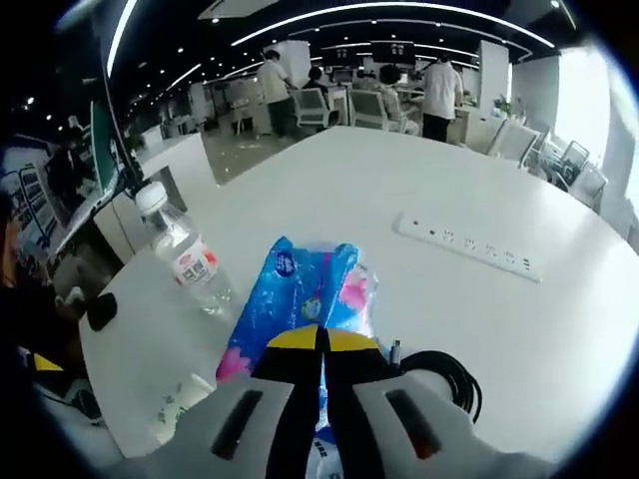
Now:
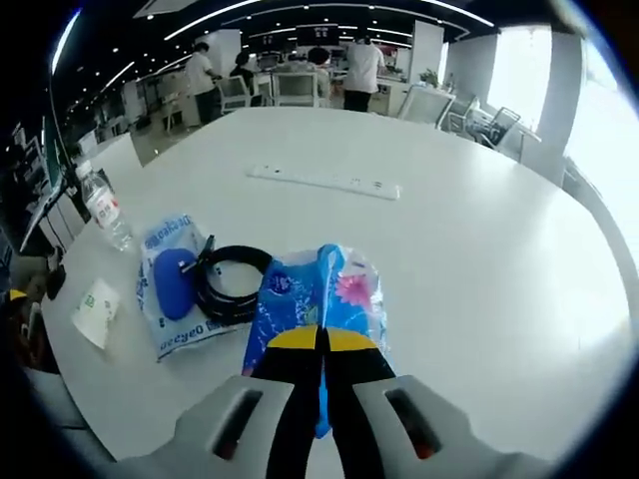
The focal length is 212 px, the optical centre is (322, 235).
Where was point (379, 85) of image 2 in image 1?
[456, 110]
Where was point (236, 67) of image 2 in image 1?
[310, 79]
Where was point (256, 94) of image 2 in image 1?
[332, 109]
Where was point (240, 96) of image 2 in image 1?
[318, 109]
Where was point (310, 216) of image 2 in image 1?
[481, 304]
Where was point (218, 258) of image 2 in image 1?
[403, 371]
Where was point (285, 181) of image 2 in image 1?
[442, 248]
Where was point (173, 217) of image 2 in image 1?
hidden
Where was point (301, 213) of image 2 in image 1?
[473, 300]
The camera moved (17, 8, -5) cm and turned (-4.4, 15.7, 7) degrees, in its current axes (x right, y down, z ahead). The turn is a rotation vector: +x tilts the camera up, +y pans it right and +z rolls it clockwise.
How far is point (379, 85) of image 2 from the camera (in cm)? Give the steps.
In image 1: (456, 110)
Lens distortion: too large to triangulate
Depth by eye: about 222.3 cm
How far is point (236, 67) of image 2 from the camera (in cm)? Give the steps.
In image 1: (310, 79)
Lens distortion: too large to triangulate
Depth by eye: about 195.7 cm
